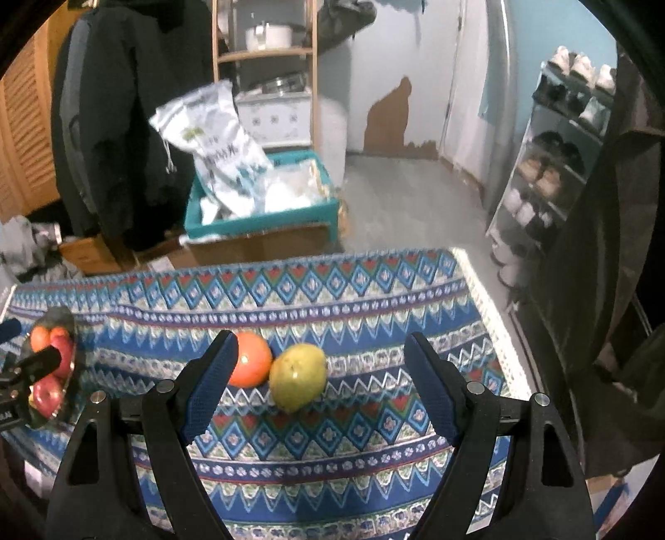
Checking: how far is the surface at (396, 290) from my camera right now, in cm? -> approximately 37.0 cm
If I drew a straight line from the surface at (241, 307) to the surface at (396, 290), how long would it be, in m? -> approximately 0.227 m
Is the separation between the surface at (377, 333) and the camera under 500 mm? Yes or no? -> yes
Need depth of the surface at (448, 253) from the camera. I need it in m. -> approximately 0.389 m
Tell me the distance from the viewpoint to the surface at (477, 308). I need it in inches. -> approximately 12.8 in
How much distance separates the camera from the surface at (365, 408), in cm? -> approximately 26.7 cm
